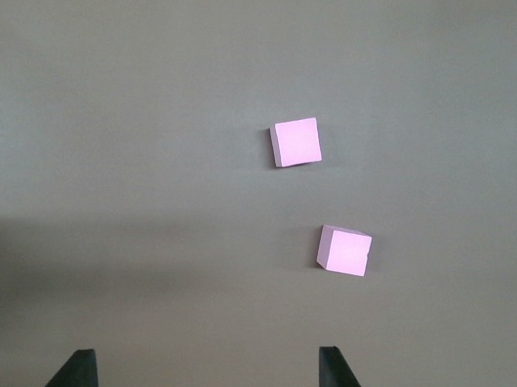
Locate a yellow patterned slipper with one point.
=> There isn't a yellow patterned slipper in this view.
